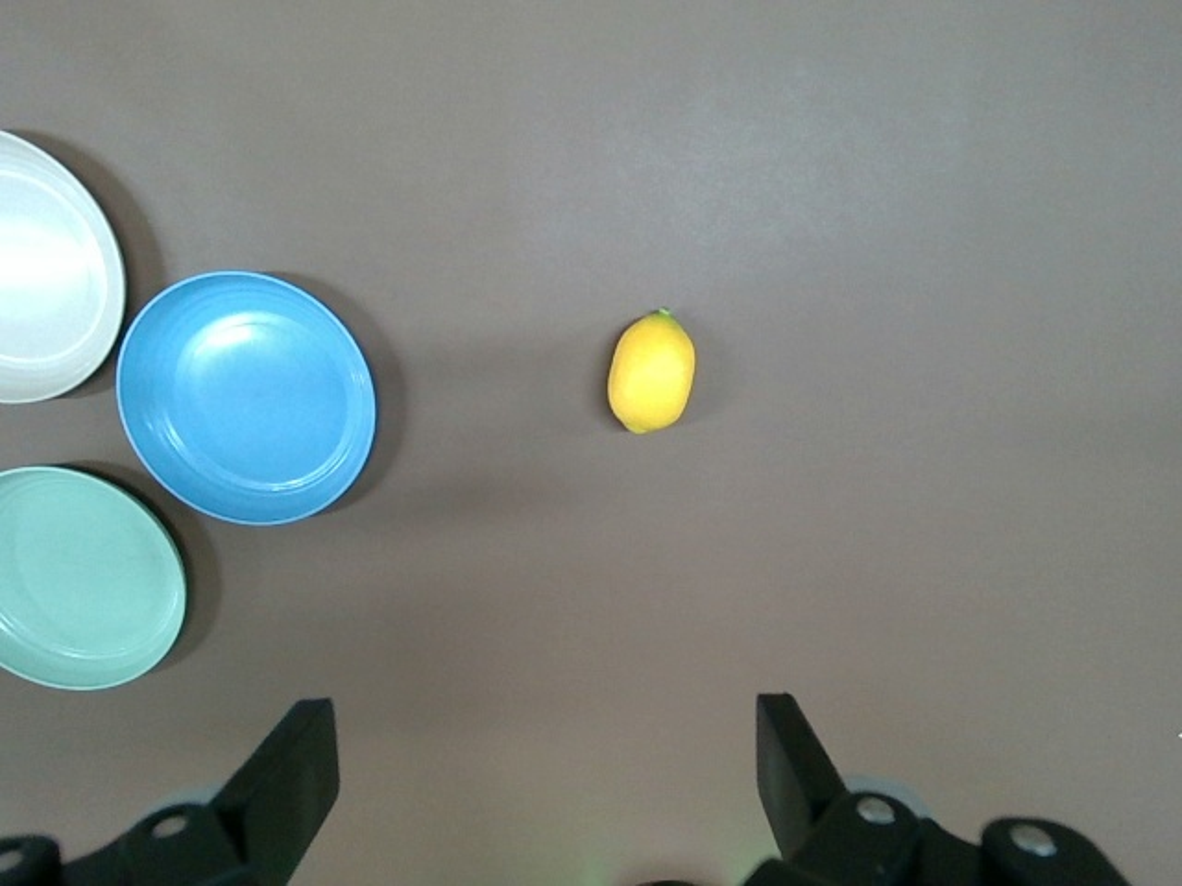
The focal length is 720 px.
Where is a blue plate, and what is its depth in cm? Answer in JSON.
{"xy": [244, 386], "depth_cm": 56.8}
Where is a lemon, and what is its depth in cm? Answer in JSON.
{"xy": [651, 379], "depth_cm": 51.3}
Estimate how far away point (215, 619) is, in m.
0.630
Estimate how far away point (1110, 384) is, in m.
0.569
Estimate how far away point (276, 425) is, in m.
0.574
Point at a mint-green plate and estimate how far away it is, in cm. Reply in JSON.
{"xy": [93, 573], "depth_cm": 60.6}
